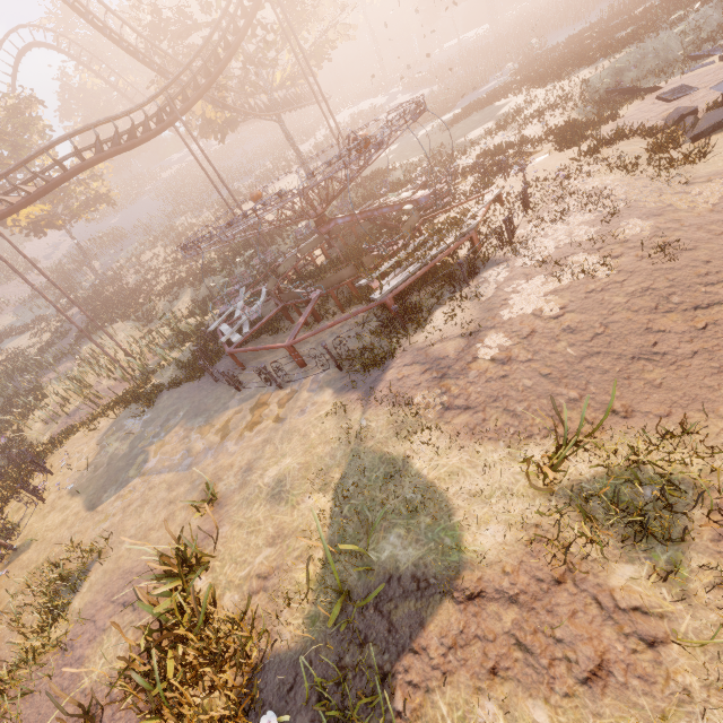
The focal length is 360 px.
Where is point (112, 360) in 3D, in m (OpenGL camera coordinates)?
(-13.95, 0.03, -20.25)

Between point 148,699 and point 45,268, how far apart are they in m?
59.5

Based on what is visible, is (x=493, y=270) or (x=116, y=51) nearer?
(x=493, y=270)

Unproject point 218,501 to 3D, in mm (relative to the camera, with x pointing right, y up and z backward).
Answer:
(-3037, -2965, -7684)

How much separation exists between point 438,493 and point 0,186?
4315cm

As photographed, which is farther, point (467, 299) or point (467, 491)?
point (467, 299)

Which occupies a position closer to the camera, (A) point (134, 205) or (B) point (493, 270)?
(B) point (493, 270)

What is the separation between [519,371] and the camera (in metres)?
6.34

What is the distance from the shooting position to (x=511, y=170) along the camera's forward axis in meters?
14.2

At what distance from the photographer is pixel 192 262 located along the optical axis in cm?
3275

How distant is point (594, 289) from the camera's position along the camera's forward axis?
22.7ft

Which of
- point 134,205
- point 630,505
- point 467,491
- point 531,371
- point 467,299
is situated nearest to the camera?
point 630,505

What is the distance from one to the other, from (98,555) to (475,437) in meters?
8.62

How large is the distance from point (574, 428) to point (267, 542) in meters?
5.28

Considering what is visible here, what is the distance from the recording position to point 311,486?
6426 mm

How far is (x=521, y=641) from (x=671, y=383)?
4.09 meters

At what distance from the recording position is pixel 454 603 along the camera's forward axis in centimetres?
419

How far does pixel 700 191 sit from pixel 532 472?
828 centimetres

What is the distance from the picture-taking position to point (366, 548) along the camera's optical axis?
5.20 m

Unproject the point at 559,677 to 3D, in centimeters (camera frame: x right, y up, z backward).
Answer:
(183, -291, -333)

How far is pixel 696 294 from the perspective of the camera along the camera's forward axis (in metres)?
5.92

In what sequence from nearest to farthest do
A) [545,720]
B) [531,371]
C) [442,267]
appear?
1. [545,720]
2. [531,371]
3. [442,267]

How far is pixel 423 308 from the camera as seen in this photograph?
9453 millimetres
